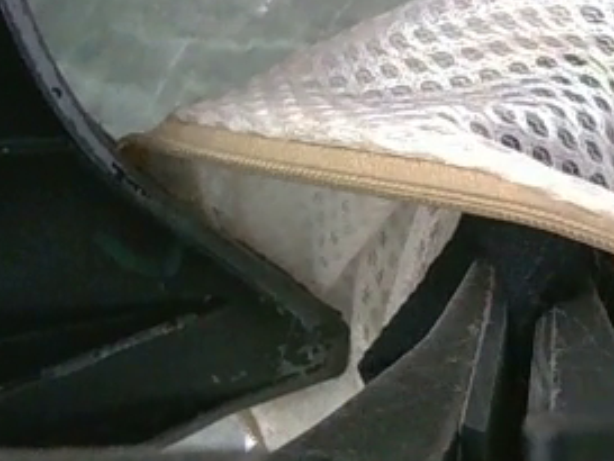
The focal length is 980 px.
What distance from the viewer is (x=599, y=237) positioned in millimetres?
121

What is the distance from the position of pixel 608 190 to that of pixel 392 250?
64mm

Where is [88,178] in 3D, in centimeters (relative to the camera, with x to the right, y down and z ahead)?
(-3.3, -0.9, 17.1)

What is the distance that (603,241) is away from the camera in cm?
12.1

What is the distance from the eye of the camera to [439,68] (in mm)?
145

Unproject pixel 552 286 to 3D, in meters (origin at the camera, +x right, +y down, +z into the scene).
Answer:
(0.032, 0.008, 0.125)

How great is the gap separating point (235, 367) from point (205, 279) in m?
0.021

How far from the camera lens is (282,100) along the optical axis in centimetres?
15.1

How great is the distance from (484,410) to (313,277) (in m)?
0.114

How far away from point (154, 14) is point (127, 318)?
0.119 metres

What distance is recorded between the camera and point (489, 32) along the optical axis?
0.144 m

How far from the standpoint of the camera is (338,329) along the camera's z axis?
0.210m

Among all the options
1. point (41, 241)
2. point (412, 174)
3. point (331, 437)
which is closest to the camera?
point (331, 437)

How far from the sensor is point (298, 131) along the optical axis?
0.142 metres

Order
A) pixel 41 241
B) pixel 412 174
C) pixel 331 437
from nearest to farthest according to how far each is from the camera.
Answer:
pixel 331 437 → pixel 412 174 → pixel 41 241

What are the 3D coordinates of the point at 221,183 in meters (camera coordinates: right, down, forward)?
(-0.014, -0.009, 0.185)

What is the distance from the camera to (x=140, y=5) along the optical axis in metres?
0.281

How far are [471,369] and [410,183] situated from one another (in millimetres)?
38

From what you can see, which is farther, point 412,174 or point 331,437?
point 412,174

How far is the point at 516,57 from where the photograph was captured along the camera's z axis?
0.140 metres

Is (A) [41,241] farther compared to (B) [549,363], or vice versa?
(A) [41,241]

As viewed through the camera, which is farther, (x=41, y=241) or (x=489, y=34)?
(x=41, y=241)

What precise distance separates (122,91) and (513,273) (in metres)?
0.177
